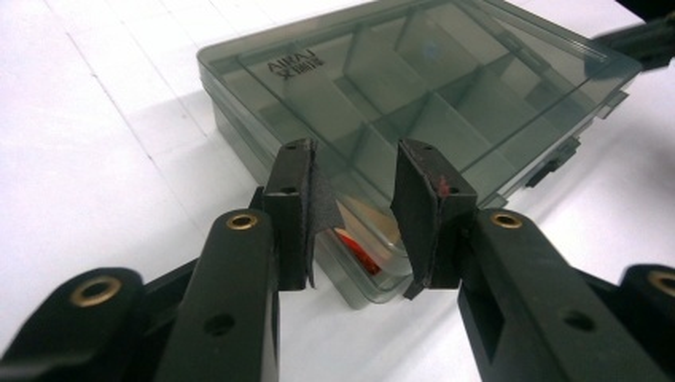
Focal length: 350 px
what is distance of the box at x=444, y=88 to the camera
Approximately 19 centimetres.
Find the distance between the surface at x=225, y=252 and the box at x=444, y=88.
I'd say 17 centimetres.
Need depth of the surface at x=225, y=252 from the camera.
7 centimetres or so.
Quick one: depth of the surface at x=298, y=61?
18 centimetres from the camera.
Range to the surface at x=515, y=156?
I'd say 17 centimetres.
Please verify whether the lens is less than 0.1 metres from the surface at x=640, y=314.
yes
